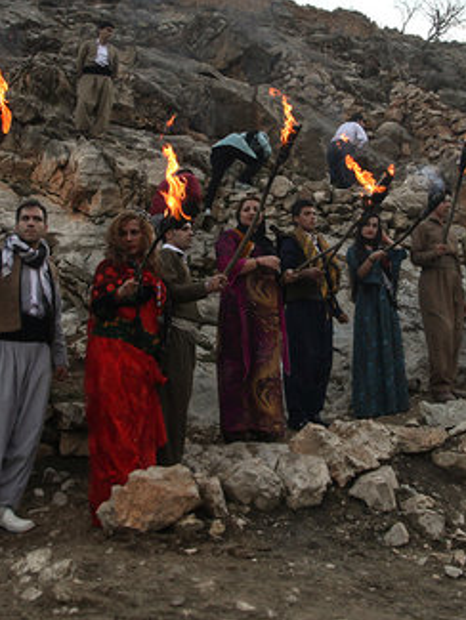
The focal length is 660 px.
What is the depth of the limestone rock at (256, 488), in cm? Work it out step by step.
Opposite edges: (222, 485), (283, 485)
Actual size ≈ 32.6 cm
Size in pixels = 283 - 222 = 61 px
Distance = focal length × actual size / size in pixels = 660 × 32.6 / 61 = 352.7 cm
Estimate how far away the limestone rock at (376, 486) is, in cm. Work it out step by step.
Opposite edges: (348, 488), (398, 488)
Actual size ≈ 27.6 cm
Size in pixels = 398 - 348 = 50 px
Distance = focal length × actual size / size in pixels = 660 × 27.6 / 50 = 364.3 cm
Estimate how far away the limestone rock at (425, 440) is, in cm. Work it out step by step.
Opposite edges: (396, 439), (448, 438)
Actual size ≈ 33.1 cm
Size in pixels = √((448 - 396)² + (439 - 438)²) = 52 px
Distance = focal length × actual size / size in pixels = 660 × 33.1 / 52 = 420.1 cm
